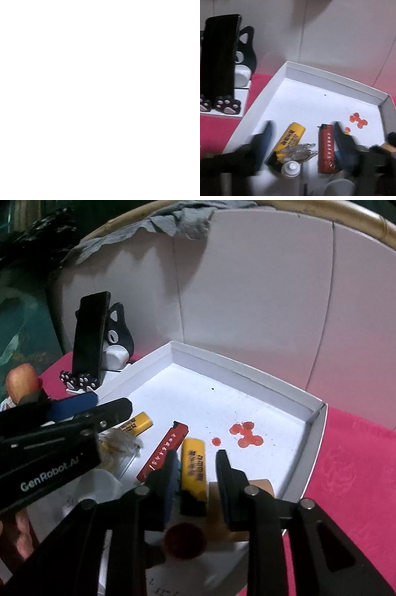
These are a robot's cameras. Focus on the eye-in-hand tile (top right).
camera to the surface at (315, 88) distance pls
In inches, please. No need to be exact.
Roughly 11 in.

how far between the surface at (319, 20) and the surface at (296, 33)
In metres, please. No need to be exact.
Roughly 0.05 m.

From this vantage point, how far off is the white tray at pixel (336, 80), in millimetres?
It's about 255 mm away.

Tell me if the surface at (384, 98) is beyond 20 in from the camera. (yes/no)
no

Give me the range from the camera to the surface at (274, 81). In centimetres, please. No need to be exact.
Close to 23 cm.

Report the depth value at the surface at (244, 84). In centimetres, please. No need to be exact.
Depth: 23 cm.

